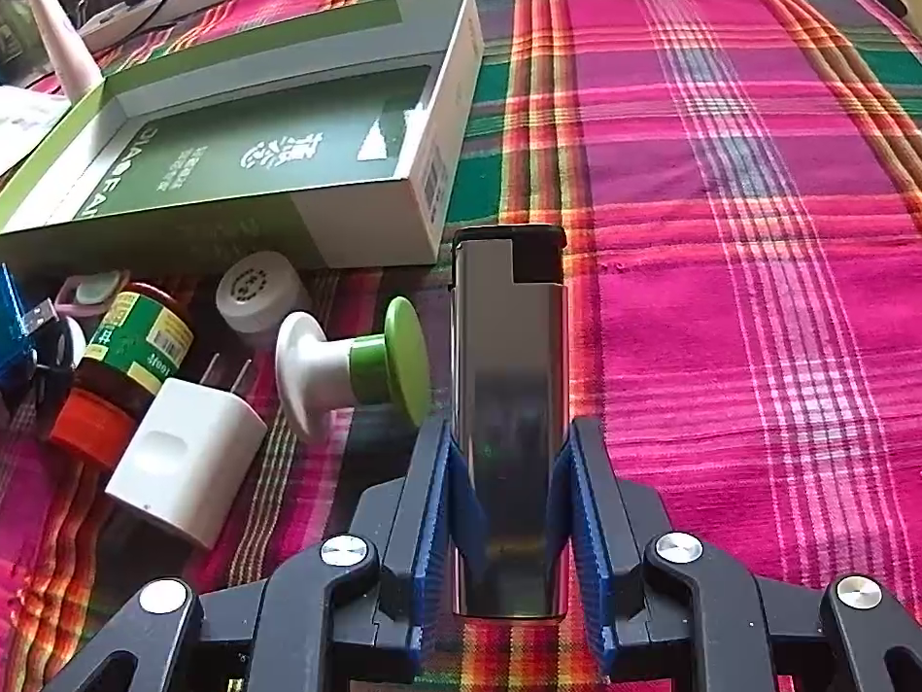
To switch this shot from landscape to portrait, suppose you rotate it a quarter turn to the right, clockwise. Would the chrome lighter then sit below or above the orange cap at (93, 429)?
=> Below.
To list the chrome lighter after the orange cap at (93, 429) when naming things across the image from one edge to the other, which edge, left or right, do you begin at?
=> Left.
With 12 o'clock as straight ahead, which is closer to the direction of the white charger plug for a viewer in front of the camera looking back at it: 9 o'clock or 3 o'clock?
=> 3 o'clock.
